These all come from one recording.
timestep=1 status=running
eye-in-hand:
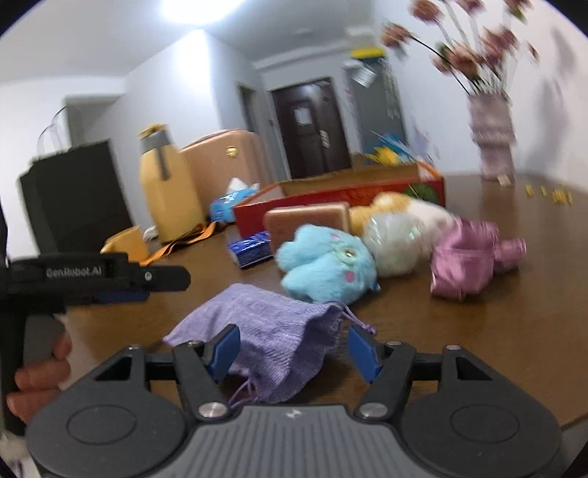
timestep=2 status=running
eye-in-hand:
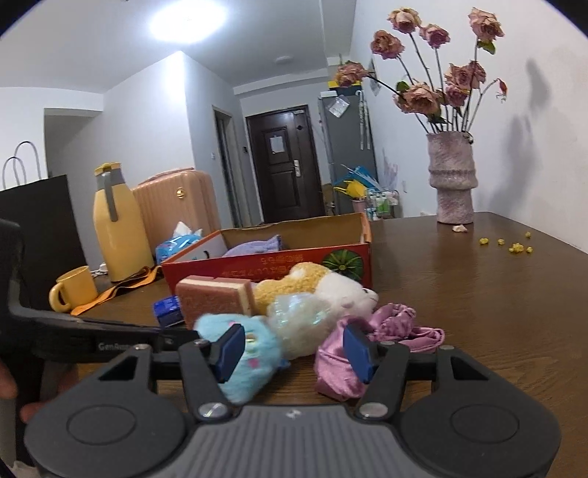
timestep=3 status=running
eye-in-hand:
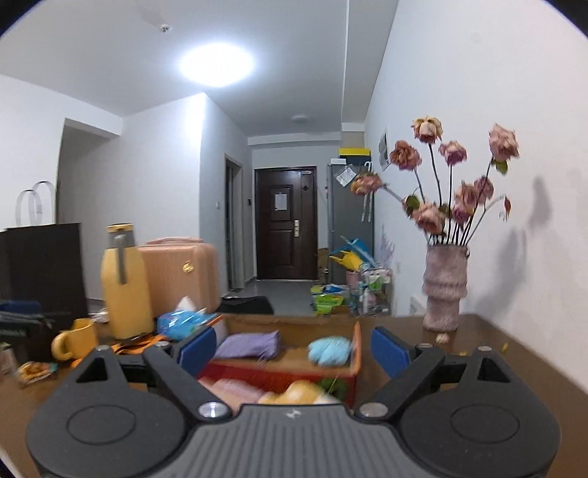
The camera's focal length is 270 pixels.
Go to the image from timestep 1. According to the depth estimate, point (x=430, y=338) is 0.168 meters from the camera.
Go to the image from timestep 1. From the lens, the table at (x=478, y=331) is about 0.157 meters away.
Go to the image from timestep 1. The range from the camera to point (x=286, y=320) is 0.144 meters.
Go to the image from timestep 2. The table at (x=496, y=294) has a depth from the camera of 0.276 meters.
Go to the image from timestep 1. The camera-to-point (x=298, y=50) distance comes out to 3.518 meters.
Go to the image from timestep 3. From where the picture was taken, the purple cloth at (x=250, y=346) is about 0.560 meters away.
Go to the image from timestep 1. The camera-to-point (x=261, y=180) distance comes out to 0.750 meters.
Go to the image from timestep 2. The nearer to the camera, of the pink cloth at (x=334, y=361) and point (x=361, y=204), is the pink cloth at (x=334, y=361).
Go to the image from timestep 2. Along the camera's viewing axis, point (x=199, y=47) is 2.265 meters out.
